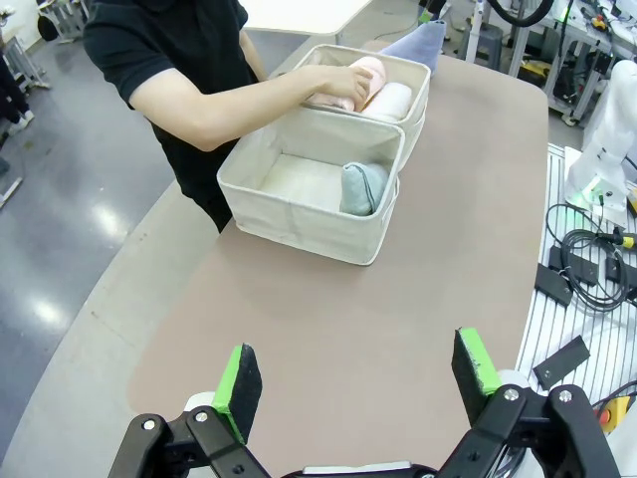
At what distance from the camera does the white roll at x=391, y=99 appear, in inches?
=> 28.6 in
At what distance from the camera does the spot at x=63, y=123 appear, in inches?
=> 97.8 in
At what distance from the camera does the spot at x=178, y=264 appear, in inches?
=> 66.2 in
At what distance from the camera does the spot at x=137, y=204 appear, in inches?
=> 75.1 in
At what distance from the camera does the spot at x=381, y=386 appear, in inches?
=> 20.8 in
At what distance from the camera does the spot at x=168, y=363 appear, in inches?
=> 22.3 in
